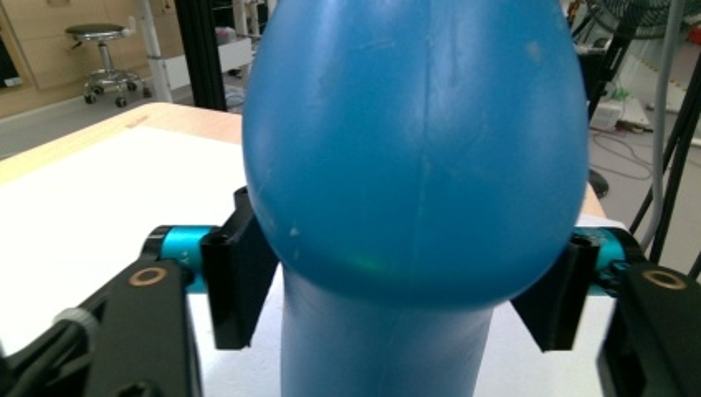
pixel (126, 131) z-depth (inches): 16
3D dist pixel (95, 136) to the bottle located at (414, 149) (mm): 492
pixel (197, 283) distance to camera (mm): 79
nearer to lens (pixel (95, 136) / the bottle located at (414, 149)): bottle located at (414, 149)
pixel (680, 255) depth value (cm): 138
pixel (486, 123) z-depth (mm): 50
